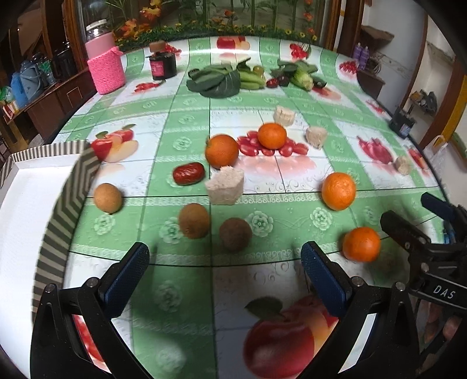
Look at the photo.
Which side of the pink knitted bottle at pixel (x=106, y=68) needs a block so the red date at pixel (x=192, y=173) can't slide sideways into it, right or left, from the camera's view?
Right.
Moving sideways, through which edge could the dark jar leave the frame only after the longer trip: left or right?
Right.
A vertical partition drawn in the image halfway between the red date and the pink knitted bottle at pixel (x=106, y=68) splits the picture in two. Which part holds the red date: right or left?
Right.
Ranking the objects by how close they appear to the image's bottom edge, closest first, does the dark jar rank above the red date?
No.
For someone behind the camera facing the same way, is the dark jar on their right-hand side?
No.
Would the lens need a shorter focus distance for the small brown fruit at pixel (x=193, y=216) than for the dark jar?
Yes.
